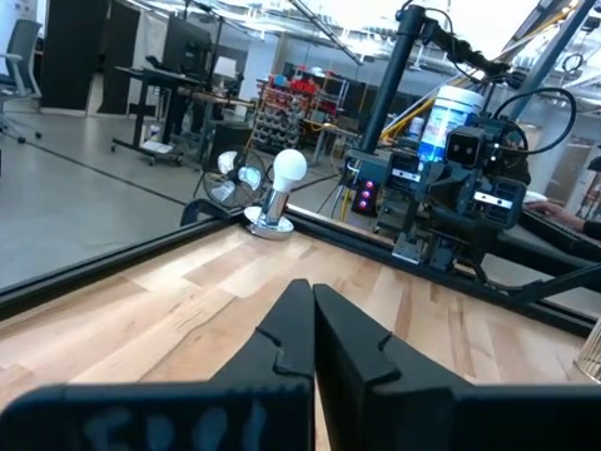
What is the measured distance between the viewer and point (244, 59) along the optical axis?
11.938 feet

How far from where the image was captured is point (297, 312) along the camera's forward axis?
0.084 metres

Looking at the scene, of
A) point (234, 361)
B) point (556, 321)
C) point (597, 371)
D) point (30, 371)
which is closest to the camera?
point (234, 361)

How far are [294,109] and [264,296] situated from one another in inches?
126.65

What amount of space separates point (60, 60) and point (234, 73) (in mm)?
1473

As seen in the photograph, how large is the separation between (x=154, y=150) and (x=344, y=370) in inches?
128.57

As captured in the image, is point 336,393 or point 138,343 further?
point 138,343

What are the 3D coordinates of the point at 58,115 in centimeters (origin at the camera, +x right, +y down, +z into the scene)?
(-206.7, -93.4, 333.4)

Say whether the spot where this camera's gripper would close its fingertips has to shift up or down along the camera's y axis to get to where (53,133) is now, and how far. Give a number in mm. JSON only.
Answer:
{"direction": "up", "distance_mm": 712}

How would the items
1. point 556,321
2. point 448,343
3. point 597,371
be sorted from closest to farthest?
point 448,343 < point 597,371 < point 556,321

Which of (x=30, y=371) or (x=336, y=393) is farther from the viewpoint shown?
(x=30, y=371)

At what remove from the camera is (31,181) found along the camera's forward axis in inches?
85.65

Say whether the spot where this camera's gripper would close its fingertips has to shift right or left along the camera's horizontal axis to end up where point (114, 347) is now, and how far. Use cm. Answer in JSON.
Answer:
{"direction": "left", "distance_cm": 14.1}

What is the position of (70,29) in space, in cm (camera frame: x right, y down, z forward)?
(-193.7, -165.1, 330.0)

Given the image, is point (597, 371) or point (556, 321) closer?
point (597, 371)

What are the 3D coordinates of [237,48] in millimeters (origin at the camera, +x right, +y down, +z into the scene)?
(-574, -1596, 3632)

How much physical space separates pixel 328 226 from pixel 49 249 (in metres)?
1.539

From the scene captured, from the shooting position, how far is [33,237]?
171.5 centimetres

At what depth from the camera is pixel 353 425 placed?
68mm

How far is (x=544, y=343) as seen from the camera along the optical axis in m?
0.474

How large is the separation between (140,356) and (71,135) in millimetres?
3244

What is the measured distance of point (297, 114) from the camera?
3.401 m

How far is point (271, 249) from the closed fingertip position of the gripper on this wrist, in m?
0.387

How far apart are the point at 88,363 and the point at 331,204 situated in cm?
49.5

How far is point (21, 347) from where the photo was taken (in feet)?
0.868

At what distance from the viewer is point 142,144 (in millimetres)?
3181

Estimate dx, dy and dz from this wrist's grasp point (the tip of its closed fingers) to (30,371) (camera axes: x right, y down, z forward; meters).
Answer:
(-0.180, 0.075, 0.141)
